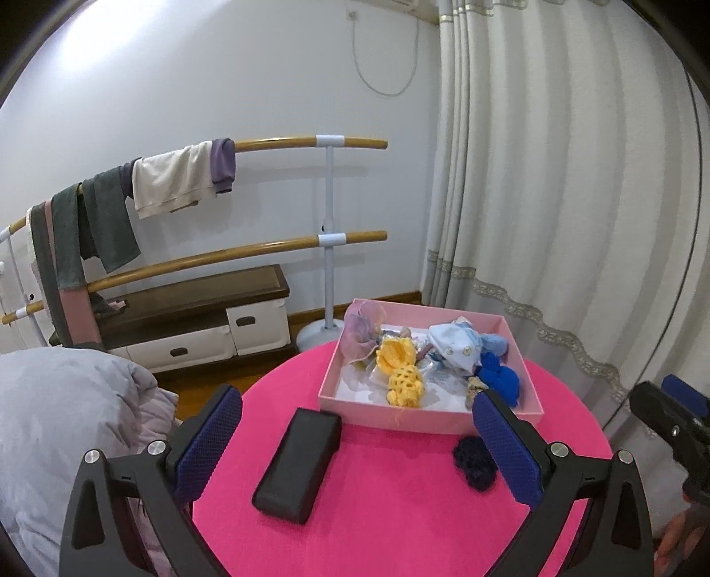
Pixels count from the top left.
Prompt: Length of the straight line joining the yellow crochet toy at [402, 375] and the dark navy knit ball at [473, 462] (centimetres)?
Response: 13.2

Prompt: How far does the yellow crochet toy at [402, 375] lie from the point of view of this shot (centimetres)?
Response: 30.8

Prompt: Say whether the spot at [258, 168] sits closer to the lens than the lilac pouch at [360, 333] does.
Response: no

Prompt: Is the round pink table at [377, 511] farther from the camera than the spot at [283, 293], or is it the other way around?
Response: spot at [283, 293]

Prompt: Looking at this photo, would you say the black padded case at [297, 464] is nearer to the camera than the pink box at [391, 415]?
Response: yes

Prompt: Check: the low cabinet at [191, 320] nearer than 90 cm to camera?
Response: no

